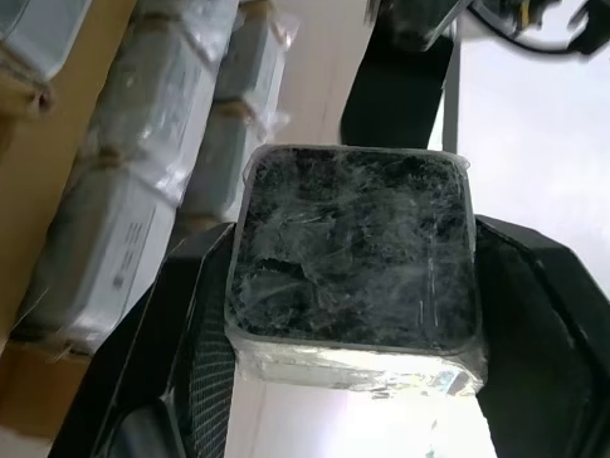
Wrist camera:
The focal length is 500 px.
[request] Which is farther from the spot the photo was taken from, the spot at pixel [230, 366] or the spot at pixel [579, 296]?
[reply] the spot at pixel [230, 366]
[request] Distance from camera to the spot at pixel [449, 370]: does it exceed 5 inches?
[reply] no
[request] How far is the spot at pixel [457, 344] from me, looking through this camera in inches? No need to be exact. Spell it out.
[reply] three inches
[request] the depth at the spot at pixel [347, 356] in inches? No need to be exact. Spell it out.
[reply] three inches
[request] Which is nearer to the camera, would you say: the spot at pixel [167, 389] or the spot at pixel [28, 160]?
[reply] the spot at pixel [167, 389]
